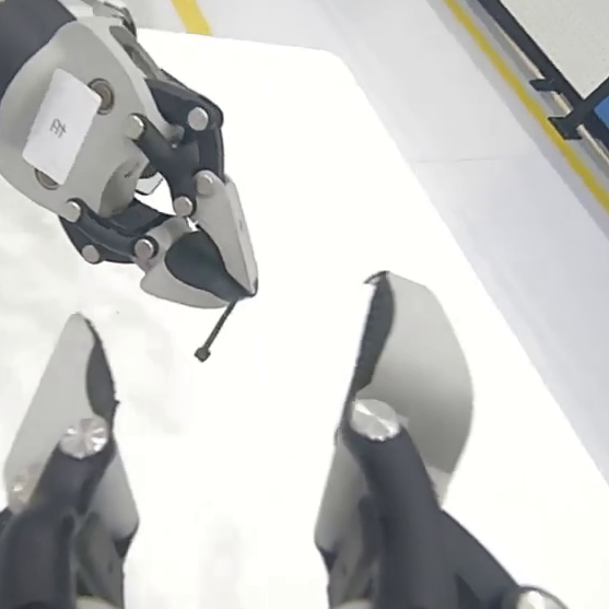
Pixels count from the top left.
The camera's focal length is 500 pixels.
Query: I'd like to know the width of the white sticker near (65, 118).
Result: 21 mm
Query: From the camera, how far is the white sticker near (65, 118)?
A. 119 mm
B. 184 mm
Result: B
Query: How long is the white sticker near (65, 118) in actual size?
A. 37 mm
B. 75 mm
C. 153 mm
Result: A
